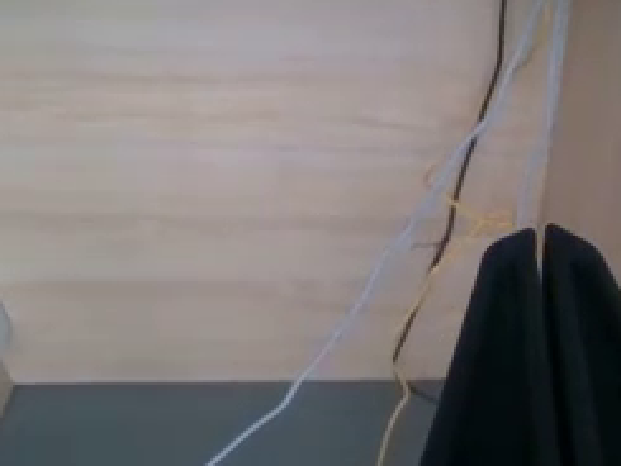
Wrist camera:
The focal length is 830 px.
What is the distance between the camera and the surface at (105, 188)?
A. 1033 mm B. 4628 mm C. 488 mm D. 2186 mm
A
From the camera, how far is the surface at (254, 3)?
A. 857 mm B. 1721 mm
A
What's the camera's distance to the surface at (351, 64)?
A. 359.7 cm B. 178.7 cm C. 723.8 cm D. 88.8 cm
D
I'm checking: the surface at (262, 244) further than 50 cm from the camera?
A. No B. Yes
B
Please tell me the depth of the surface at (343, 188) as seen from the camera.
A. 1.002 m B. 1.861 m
A
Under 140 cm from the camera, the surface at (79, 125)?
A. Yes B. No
A
